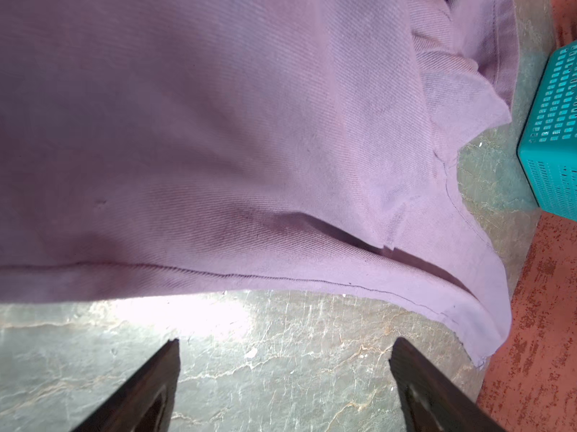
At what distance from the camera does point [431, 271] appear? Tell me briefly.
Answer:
The camera is separated from point [431, 271] by 331 millimeters.
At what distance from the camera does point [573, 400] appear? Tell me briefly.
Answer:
The camera is separated from point [573, 400] by 536 millimeters.
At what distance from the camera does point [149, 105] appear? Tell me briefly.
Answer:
The camera is separated from point [149, 105] by 116 millimeters.
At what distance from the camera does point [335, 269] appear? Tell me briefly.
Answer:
The camera is separated from point [335, 269] by 198 millimeters.
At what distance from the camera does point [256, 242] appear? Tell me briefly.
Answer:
The camera is separated from point [256, 242] by 148 millimeters.
